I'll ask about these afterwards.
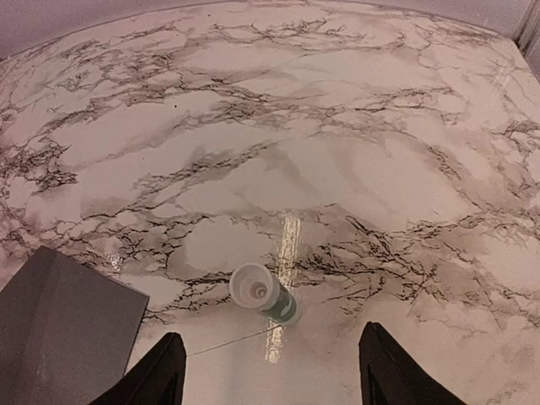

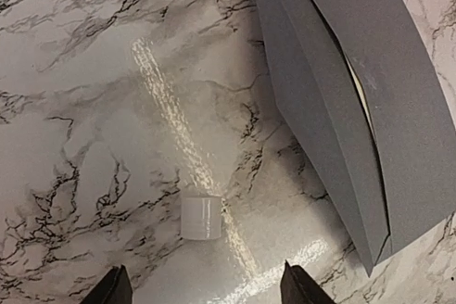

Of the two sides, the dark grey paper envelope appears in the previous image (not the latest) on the left.
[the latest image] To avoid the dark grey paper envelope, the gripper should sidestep left.
